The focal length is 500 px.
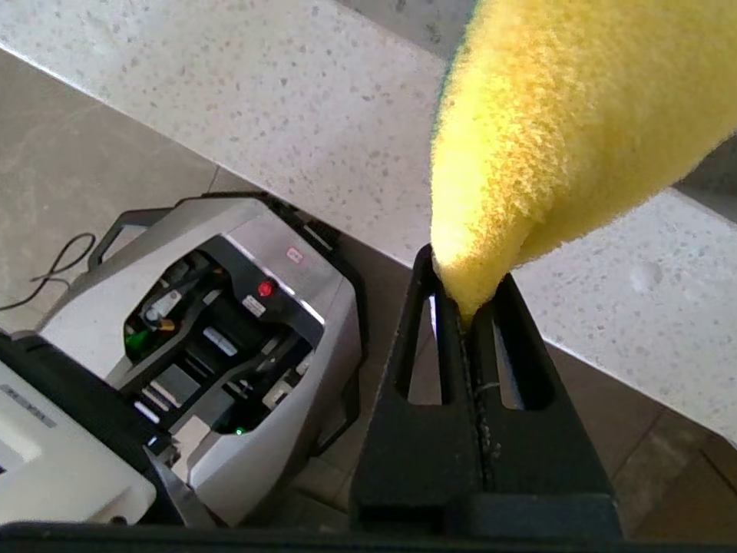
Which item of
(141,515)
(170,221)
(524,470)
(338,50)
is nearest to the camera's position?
(524,470)

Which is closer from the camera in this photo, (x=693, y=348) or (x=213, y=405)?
(x=693, y=348)

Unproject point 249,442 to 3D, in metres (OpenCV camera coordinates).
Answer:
(-0.251, 0.353, 1.075)

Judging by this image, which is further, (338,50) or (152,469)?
(152,469)

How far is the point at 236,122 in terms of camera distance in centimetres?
26.8

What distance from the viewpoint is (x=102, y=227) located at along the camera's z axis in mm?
1331

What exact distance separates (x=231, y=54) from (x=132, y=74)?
0.056 meters

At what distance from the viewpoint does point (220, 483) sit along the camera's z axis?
1.105m

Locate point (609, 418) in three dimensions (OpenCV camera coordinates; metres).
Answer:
(0.609, 0.359, 1.198)

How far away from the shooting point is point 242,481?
1.100 meters

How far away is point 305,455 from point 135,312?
1.556 feet

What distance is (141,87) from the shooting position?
0.271 m

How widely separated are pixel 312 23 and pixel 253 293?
2.617 feet

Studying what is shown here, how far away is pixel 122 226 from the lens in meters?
1.050

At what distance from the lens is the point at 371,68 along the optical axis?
0.251 meters

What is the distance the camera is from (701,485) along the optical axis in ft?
3.606

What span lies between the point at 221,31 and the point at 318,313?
0.763 metres

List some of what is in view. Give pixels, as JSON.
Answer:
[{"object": "soft yellow rectangular sponge", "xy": [593, 108]}]
